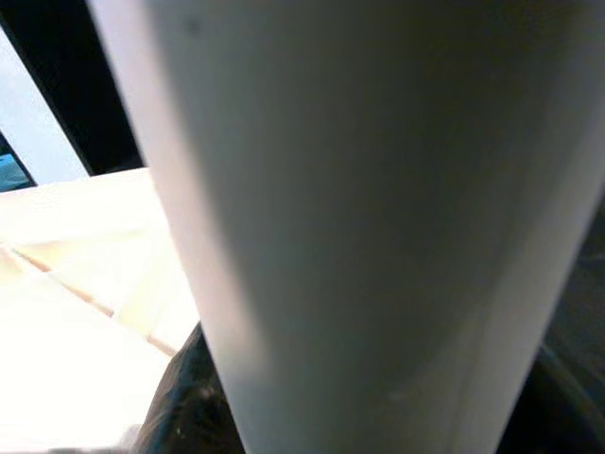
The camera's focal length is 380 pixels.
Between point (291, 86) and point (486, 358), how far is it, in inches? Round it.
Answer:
Roughly 2 in in a straight line.
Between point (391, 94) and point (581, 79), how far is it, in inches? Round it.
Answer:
Roughly 1 in in a straight line.
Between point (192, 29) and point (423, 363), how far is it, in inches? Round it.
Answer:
Roughly 2 in in a straight line.
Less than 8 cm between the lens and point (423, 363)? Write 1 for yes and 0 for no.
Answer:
1
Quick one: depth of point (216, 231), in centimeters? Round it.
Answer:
6 cm or so.
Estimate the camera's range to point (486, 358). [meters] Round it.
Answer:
I'd estimate 0.06 m.
